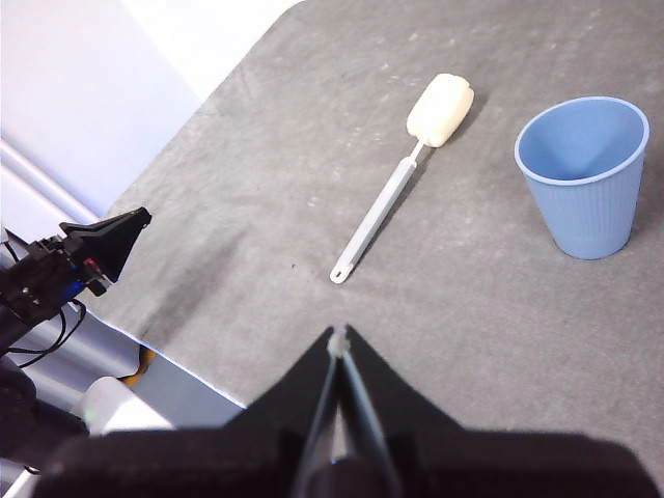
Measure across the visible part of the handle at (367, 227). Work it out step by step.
True span ≈ 16.2 cm
Opposite edges: (333, 282), (412, 157)
Span in pixels = √((412 − 333)² + (282 − 157)²) = 148 px
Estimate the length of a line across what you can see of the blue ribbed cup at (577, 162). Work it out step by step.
True span ≈ 11.6 cm
Opposite edges: (562, 249), (589, 97)
Span in pixels = √((589 − 562)² + (249 − 97)²) = 154 px
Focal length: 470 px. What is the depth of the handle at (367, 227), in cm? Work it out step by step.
Distance = focal length × true span ÷ span in pixels = 470 × 16.2 ÷ 148 = 51.4 cm
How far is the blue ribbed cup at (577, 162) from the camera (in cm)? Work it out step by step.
Distance = focal length × true span ÷ span in pixels = 470 × 11.6 ÷ 154 = 35.4 cm
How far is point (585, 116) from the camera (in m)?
0.337
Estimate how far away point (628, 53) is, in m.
0.485
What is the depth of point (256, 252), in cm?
57.1
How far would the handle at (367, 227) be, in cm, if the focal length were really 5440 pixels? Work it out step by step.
Distance = focal length × true span ÷ span in pixels = 5440 × 16.2 ÷ 148 = 595.5 cm
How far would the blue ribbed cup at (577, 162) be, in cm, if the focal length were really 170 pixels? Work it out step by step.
Distance = focal length × true span ÷ span in pixels = 170 × 11.6 ÷ 154 = 12.8 cm
